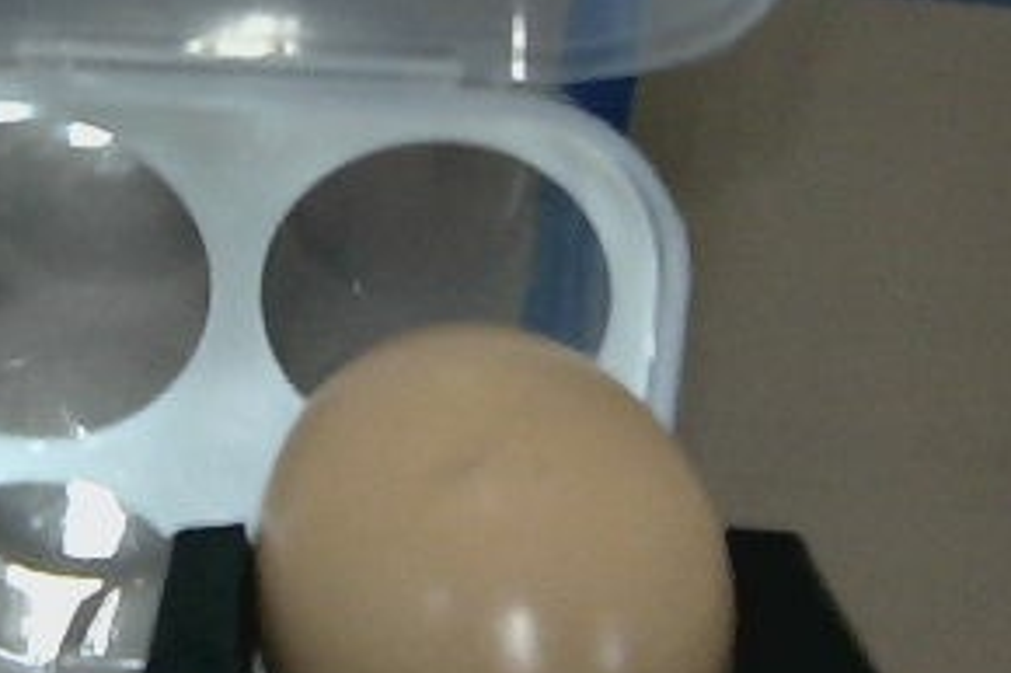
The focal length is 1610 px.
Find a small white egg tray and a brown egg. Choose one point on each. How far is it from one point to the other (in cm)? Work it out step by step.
Small white egg tray: pixel (305, 123), depth: about 17.3 cm
Brown egg: pixel (493, 556), depth: about 12.8 cm
Gap in the image plane: about 3.7 cm
Depth gap = 17.3 - 12.8 = 4.5 cm
Distance = sqrt(gap in the image plane^2 + depth gap^2) = sqrt(3.7^2 + 4.5^2) = 5.8 cm
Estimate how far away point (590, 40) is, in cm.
20.3
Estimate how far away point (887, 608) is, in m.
0.22
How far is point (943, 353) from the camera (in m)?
0.21
